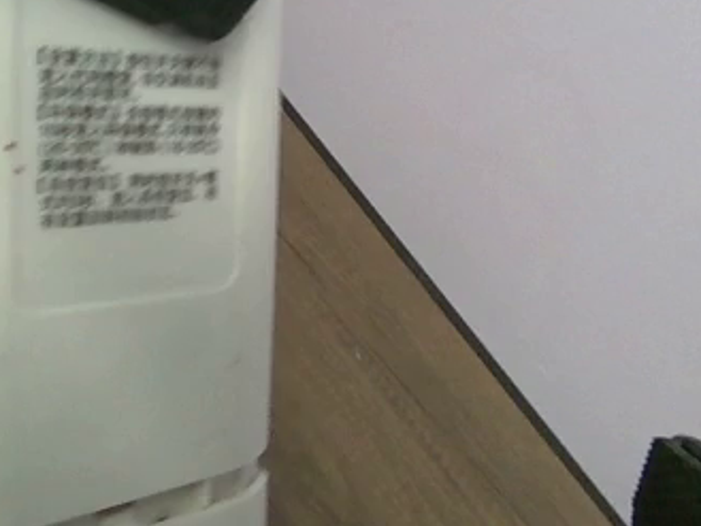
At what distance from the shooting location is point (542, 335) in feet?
1.92

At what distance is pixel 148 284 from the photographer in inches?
4.05

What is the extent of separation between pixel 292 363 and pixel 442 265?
0.626ft

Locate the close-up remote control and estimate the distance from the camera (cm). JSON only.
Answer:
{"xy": [73, 382], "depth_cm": 9.8}

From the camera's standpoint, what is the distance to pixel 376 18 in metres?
0.58

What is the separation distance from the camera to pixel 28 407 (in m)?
0.09

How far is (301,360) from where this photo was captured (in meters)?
0.46

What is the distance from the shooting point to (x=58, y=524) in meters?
0.10

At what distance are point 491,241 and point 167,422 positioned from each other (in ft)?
1.61

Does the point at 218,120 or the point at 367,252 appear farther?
the point at 367,252

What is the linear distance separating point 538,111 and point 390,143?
108 mm

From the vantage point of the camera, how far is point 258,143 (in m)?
0.11

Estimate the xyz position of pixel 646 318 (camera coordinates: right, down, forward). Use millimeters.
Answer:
(180, 33, 547)

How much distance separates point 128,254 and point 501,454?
1.491 ft

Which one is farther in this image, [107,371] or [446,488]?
[446,488]

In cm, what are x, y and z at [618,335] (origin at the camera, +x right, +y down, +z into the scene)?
(16.7, 4.4, 55.9)

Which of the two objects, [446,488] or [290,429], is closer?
[290,429]

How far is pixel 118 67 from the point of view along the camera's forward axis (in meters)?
0.09
